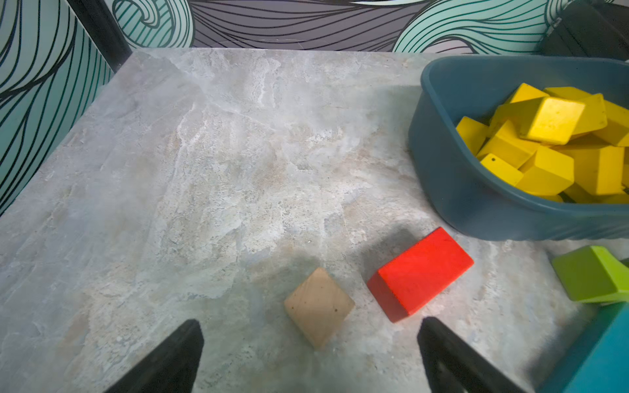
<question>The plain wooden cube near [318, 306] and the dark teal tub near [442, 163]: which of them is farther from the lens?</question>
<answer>The dark teal tub</answer>
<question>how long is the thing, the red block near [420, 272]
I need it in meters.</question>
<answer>0.061 m</answer>
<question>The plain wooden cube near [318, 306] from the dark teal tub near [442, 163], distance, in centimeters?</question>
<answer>12.8 cm</answer>
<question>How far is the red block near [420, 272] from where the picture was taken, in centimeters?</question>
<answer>12.9 cm</answer>
